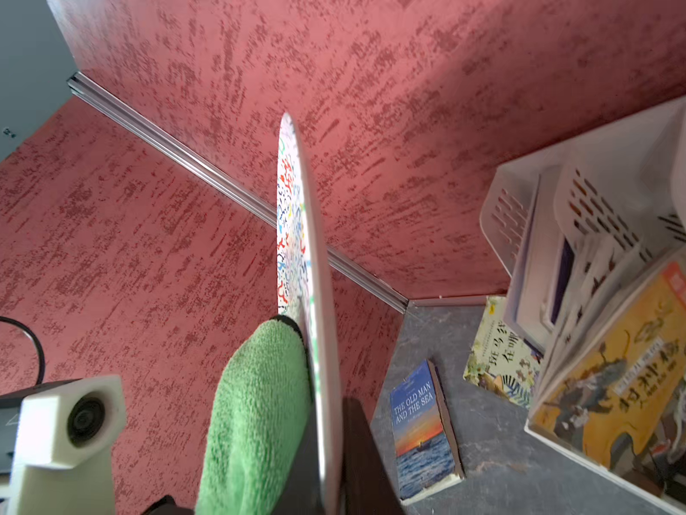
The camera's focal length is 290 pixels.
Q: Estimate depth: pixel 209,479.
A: 11.0 cm.
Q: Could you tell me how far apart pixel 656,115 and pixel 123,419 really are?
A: 43.0 cm.
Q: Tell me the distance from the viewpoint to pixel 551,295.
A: 27.1 cm.
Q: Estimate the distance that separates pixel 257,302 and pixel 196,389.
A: 21.9 cm.
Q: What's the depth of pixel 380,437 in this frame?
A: 69.4 cm.
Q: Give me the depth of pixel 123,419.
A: 14.7 cm.
